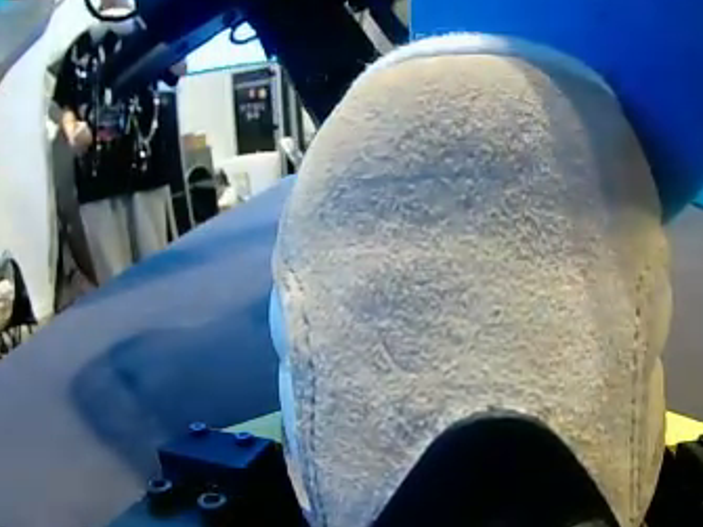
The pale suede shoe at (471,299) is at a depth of 2.2 inches.
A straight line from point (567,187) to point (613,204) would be 0.3 inches long.
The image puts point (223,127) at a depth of 177.1 inches.
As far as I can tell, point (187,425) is 7.2 inches from the camera.
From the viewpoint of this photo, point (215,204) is 146.7 inches away.
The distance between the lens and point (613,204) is 2.1 inches.
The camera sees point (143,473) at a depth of 6.0 inches.
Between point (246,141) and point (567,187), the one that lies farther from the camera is point (246,141).
